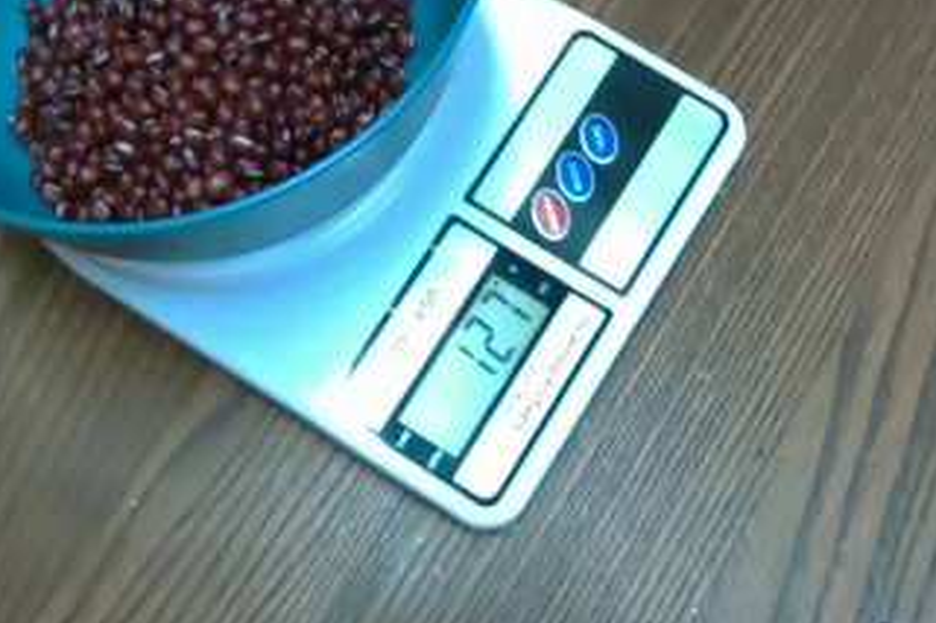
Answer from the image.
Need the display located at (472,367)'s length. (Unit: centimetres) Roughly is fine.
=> approximately 5 centimetres
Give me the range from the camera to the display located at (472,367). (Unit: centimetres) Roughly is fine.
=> approximately 27 centimetres
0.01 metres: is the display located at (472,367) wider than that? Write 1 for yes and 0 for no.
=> 1
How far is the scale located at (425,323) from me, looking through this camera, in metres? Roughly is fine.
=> approximately 0.28 metres
